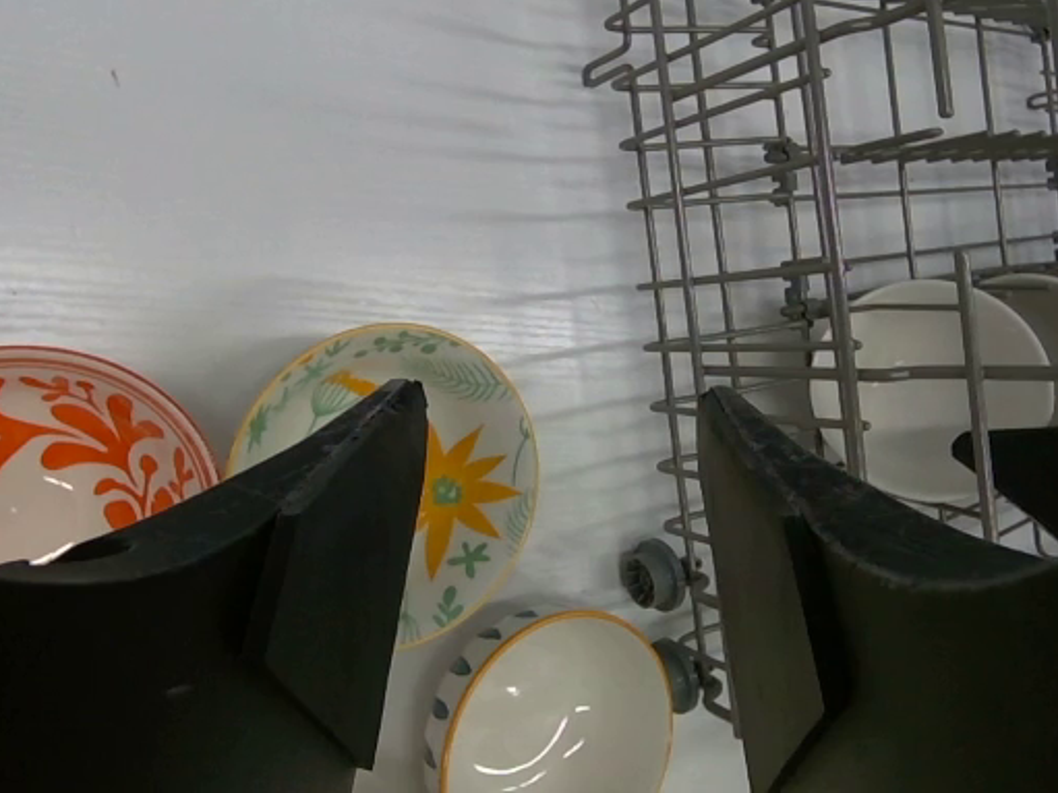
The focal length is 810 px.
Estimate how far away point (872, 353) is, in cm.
46.6
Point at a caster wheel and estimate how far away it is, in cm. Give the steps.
Location: (653, 570)
Edges: (635, 548), (674, 607)
Size in pixels = √((674 - 635)² + (607 - 548)²) = 71 px
Physical size ≈ 3.4 cm
Distance = focal length × physical size / size in pixels = 810 × 3.4 / 71 = 38.8 cm
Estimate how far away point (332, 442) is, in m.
0.11
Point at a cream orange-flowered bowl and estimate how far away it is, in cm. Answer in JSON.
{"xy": [54, 446], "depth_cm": 27.1}
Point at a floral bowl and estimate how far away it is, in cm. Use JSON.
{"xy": [481, 477], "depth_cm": 34.0}
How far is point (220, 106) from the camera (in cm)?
32.2
